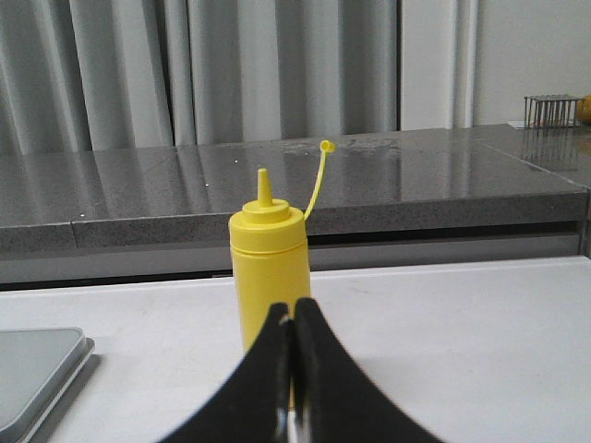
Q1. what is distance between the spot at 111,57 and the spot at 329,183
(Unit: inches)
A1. 30.5

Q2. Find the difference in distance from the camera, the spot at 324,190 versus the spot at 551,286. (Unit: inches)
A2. 5.6

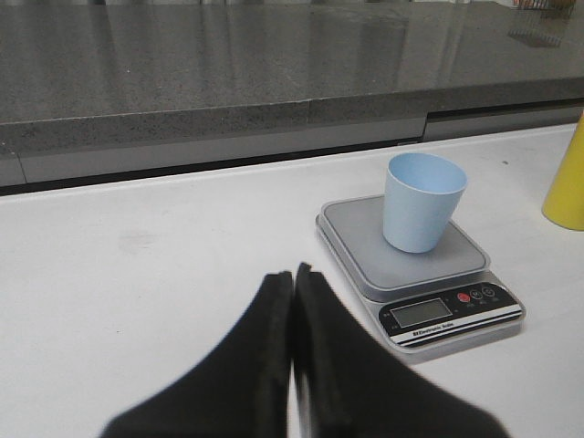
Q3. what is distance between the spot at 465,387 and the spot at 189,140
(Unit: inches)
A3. 17.2

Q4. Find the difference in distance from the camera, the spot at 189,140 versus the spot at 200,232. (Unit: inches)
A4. 3.3

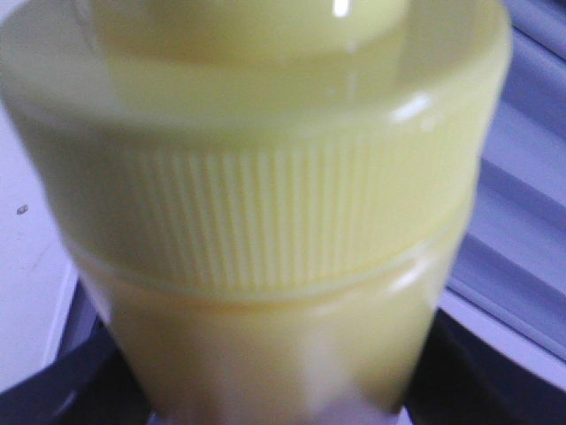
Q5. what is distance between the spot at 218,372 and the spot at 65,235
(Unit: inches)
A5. 1.2

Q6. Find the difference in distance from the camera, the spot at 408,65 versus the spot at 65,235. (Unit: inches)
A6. 0.9

